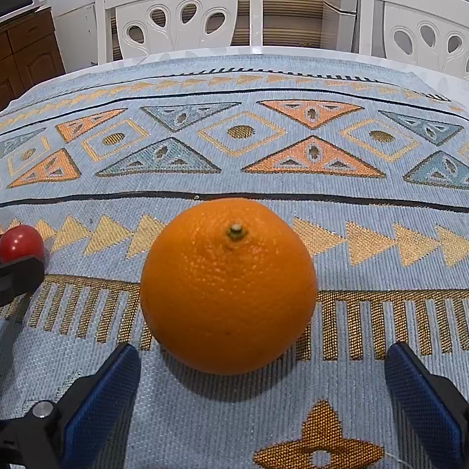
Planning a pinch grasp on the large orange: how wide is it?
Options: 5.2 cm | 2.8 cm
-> 5.2 cm
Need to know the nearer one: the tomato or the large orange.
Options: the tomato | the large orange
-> the large orange
